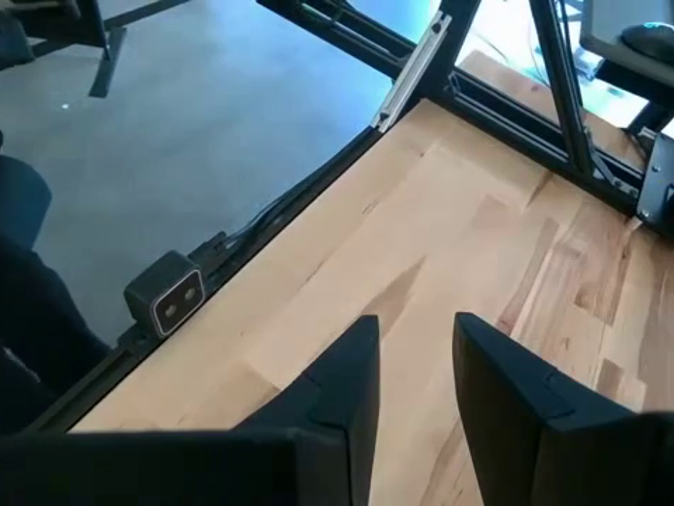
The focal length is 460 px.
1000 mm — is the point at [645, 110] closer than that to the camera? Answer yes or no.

Yes

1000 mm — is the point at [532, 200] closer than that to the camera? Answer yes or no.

Yes

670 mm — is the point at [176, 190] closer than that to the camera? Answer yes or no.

No

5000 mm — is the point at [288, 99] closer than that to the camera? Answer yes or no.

Yes

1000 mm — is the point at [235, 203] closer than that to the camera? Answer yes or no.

No

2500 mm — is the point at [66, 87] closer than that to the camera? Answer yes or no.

Yes

